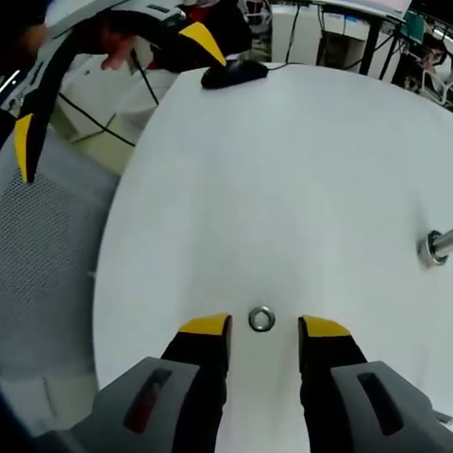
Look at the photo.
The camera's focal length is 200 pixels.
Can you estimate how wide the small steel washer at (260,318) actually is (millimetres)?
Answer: 18 millimetres.
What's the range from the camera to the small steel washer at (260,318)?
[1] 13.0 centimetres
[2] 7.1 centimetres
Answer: 1
